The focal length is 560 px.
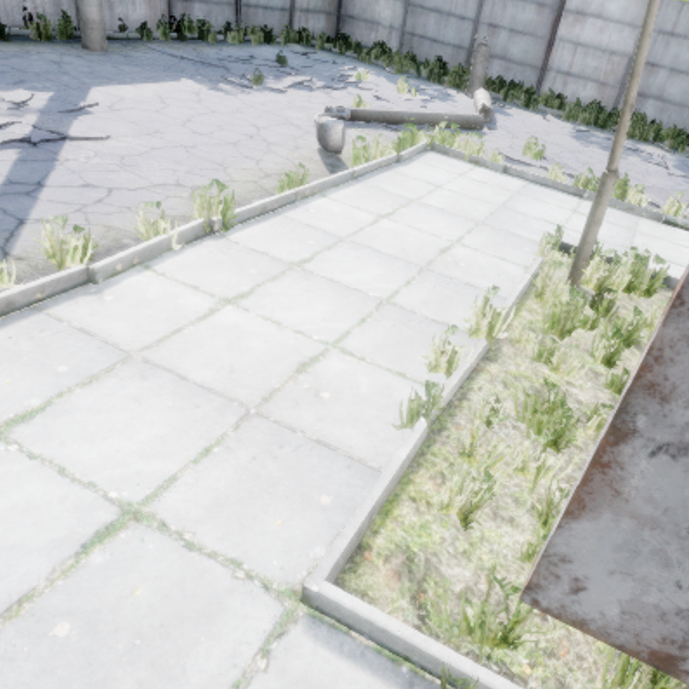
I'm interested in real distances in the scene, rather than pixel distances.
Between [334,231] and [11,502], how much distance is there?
14.4ft

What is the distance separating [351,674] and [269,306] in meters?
3.16

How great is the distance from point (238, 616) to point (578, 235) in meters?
7.08

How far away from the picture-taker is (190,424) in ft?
11.8

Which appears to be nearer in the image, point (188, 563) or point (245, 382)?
point (188, 563)

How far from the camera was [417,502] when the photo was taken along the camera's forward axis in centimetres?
324

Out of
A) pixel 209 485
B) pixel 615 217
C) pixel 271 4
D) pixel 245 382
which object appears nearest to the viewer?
pixel 209 485

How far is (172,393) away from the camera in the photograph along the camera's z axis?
3827mm

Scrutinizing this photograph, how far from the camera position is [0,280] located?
4.69 metres

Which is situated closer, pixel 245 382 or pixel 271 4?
pixel 245 382

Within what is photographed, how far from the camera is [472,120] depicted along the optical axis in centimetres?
1266

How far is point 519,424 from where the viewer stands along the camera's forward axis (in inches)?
156

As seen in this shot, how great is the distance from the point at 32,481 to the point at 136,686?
1.30 meters

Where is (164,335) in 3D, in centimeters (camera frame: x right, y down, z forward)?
(-131, -6, 436)

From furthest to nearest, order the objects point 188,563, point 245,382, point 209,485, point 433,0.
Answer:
point 433,0, point 245,382, point 209,485, point 188,563

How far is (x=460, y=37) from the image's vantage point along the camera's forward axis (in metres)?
21.0

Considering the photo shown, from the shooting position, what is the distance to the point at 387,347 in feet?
15.1

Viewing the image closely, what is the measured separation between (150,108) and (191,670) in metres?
9.38

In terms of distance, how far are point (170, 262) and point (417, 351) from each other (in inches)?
95.6

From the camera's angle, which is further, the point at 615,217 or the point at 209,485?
the point at 615,217

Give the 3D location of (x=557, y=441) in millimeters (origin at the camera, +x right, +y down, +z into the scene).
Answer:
(1510, 684, 3716)

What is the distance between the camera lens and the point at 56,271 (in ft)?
16.2

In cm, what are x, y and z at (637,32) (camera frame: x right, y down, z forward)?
(1000, -1058, 1806)
